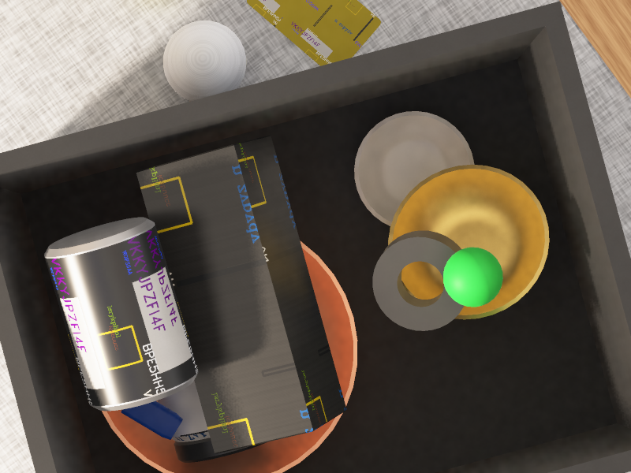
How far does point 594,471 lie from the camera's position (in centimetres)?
151.3

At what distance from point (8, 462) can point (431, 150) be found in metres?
0.382

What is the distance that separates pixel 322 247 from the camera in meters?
1.734

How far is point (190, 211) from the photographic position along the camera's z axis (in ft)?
5.116

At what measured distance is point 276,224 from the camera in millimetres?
1579

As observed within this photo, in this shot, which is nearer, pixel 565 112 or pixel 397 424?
pixel 565 112

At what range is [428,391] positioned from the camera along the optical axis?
1.731 meters

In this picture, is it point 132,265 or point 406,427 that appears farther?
point 406,427

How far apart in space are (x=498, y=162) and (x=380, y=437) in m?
0.218

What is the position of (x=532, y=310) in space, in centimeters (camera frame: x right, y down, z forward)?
(15.8, 5.4, 173.3)

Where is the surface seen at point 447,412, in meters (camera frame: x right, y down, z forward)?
(0.096, 0.128, 1.731)

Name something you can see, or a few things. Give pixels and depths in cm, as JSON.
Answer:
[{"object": "ball", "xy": [203, 60], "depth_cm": 168.0}]

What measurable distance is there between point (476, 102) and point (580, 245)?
145 millimetres

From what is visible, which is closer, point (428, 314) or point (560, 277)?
point (428, 314)

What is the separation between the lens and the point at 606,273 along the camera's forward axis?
155.2cm

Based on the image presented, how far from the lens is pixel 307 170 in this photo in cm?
173.5

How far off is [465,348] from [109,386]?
0.319 meters

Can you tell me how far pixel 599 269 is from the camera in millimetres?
1583
